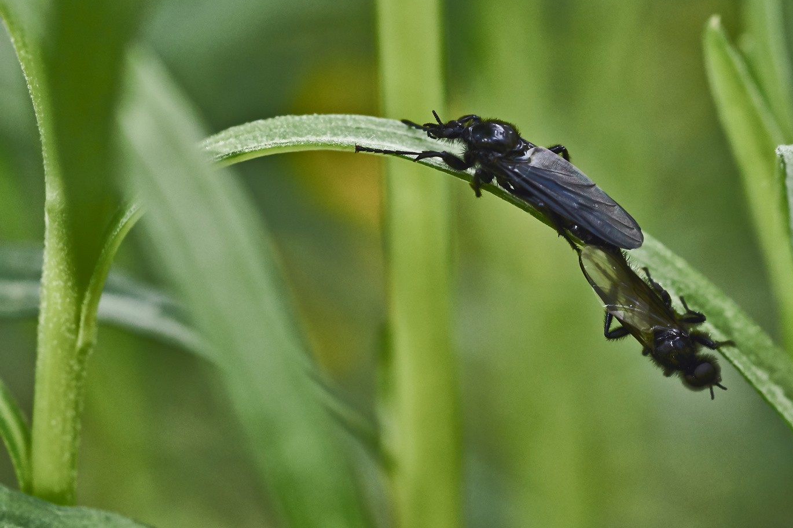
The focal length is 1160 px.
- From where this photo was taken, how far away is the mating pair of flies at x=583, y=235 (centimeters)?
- 4.3 centimetres
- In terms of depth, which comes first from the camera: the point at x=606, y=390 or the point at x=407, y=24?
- the point at x=407, y=24
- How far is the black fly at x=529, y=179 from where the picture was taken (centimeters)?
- 4.6 centimetres
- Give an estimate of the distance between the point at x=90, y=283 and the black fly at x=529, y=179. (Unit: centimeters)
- 2.2 centimetres
